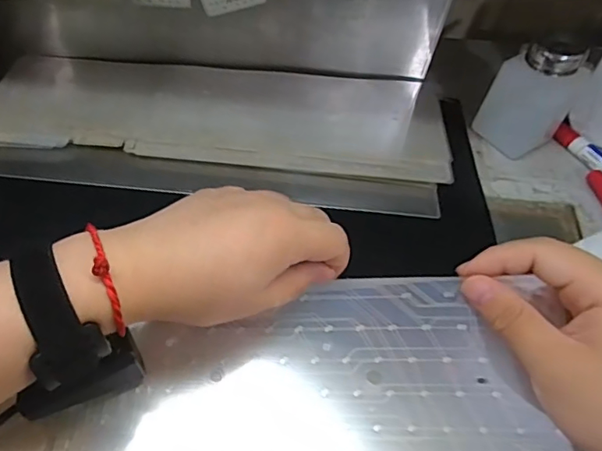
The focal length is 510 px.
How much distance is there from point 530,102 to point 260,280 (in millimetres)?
324

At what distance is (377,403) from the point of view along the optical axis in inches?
12.24

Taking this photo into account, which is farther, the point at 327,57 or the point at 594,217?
the point at 327,57

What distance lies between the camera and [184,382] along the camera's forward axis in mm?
309

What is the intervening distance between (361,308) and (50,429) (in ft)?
0.656

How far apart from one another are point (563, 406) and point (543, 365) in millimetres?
20

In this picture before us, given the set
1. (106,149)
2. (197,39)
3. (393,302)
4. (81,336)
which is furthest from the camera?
(197,39)

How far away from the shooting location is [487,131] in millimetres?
506

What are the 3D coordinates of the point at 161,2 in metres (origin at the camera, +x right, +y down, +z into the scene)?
(-0.136, -0.219, 0.472)

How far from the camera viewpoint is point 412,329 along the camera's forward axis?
0.316 metres

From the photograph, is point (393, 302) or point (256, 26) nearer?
point (393, 302)

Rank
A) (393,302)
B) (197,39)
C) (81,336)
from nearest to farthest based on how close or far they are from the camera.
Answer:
(81,336) < (393,302) < (197,39)

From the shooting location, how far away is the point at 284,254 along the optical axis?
0.273m

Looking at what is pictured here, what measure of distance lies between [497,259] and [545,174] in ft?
0.789

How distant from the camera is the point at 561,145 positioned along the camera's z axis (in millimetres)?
516

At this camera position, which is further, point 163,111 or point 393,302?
point 163,111

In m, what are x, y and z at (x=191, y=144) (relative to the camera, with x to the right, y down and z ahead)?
(-0.103, -0.076, 0.461)

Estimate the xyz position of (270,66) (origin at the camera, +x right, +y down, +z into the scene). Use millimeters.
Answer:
(-35, -171, 538)

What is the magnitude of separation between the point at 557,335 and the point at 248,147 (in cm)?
28.8

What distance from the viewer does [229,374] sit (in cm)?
31.6

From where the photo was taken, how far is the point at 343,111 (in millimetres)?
503

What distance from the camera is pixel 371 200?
44.9 cm

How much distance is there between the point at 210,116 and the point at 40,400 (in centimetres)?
30.3
